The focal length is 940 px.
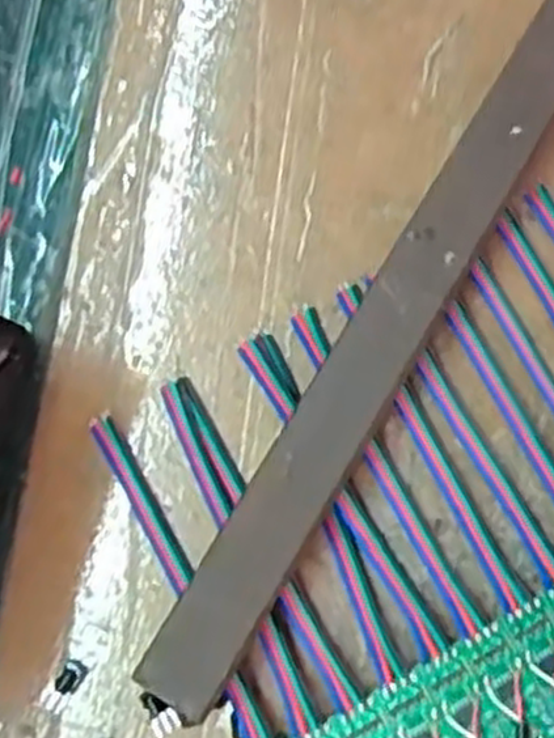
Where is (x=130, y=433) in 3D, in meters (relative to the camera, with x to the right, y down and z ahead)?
(-0.039, 0.017, 0.268)

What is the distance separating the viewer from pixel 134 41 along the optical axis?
0.928 ft

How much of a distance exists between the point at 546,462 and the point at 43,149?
0.564 ft

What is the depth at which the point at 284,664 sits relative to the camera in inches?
9.88

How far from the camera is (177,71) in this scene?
10.96 inches

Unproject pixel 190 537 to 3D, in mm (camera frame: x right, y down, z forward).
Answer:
(-21, 43, 261)

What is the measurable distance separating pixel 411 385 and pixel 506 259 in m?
0.044

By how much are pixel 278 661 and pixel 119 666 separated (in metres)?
0.040

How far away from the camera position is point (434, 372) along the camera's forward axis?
256 mm

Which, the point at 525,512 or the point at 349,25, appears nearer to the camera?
the point at 525,512

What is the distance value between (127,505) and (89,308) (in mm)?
56

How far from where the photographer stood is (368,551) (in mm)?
252

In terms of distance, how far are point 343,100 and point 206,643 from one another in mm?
152

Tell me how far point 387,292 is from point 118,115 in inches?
3.92

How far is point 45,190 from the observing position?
28.5cm

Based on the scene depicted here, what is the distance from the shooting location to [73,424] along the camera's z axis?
0.270m

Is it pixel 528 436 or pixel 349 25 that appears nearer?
pixel 528 436

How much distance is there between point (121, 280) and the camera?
272 millimetres

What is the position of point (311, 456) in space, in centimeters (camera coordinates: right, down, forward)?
(0.9, 2.1, 24.2)

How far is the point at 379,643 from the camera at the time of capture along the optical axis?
24.6 centimetres
